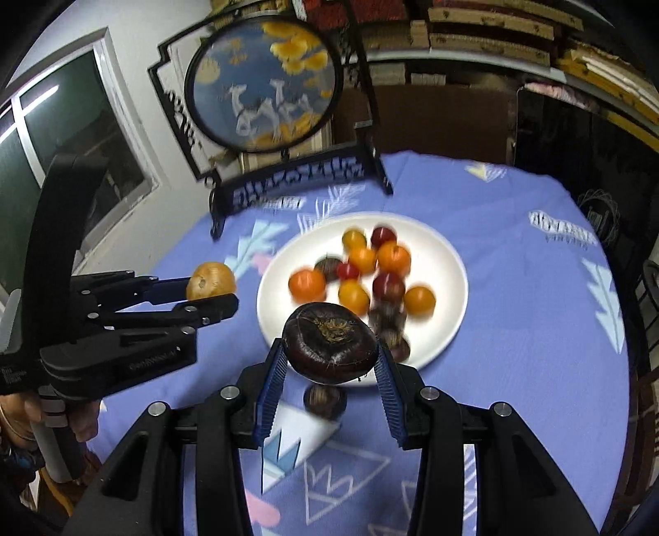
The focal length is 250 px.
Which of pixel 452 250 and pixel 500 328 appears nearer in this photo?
pixel 500 328

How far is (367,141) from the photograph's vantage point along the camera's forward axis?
18.04 inches

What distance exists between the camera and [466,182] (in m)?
0.45

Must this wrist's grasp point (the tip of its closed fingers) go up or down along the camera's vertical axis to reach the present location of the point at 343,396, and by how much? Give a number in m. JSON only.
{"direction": "down", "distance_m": 0.075}

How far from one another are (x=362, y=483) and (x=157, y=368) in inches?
7.88

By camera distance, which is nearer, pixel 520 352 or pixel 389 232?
pixel 520 352

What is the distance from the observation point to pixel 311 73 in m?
0.35

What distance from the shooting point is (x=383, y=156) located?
596 mm

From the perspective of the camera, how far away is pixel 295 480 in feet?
0.61

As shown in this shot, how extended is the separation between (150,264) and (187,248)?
889 millimetres

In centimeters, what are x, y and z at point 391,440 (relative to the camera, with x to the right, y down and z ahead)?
(5.7, 15.0, 20.0)

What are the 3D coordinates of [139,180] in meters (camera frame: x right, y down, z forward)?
(-1.053, -0.549, 1.015)

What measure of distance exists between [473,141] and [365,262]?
971mm

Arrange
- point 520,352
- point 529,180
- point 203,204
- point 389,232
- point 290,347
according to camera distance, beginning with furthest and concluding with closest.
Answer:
1. point 203,204
2. point 529,180
3. point 389,232
4. point 520,352
5. point 290,347

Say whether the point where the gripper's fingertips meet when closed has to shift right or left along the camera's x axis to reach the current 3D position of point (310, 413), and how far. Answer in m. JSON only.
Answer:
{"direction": "left", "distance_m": 0.021}

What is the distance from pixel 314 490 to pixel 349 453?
0.171 feet

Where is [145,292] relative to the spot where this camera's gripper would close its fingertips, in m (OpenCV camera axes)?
(-0.138, -0.027, 0.021)

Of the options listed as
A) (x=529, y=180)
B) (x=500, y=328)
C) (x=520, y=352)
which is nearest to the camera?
(x=520, y=352)

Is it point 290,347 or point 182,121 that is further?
point 182,121

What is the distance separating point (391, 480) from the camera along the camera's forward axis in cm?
17.2

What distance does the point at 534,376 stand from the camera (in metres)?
0.19

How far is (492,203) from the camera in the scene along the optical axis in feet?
1.26

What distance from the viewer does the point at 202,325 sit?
0.14 meters

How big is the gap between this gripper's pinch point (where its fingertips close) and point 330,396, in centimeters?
12.1

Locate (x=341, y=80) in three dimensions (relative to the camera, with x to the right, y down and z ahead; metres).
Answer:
(0.019, -0.366, 0.358)

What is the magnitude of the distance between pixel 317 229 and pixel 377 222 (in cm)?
9.0

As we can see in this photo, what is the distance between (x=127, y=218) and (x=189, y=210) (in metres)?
0.40
